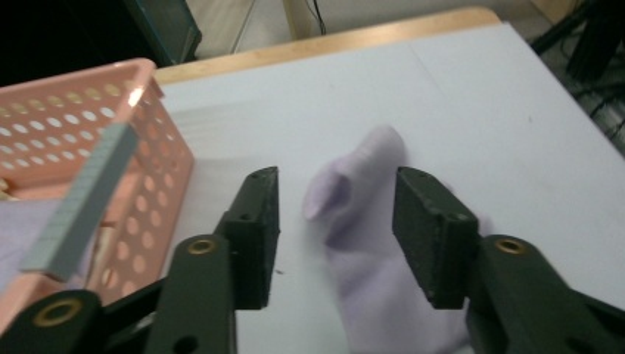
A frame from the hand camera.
Q1. What's the camera's distance to the sock at column 357, row 250? Answer in a sentence.
A1. The sock at column 357, row 250 lies at roughly 17.5 centimetres from the camera.

Q2. Tell me the distance between pixel column 571, row 30 and the sock at column 357, row 250. Answer in a sentence.
A2. In the real scene, pixel column 571, row 30 and the sock at column 357, row 250 are separated by 123.5 centimetres, point to point.

Q3. Find the distance between pixel column 498, row 199 and the camera. Answer in a sentence.
A3. Pixel column 498, row 199 appears at a camera distance of 18.0 centimetres.

Q4. How far does pixel column 276, row 61 lie from the point of view of this shot? Answer in a sentence.
A4. Pixel column 276, row 61 has a depth from the camera of 36.5 centimetres.

Q5. What's the camera's distance to pixel column 195, row 52? Answer in a sentence.
A5. The camera is separated from pixel column 195, row 52 by 193.8 centimetres.

Q6. Is pixel column 454, row 161 farther from the camera than pixel column 571, row 30, or is it the other way around? Answer in a sentence.
A6. Depth comparison of pixel column 454, row 161 and pixel column 571, row 30: the farther is pixel column 571, row 30.

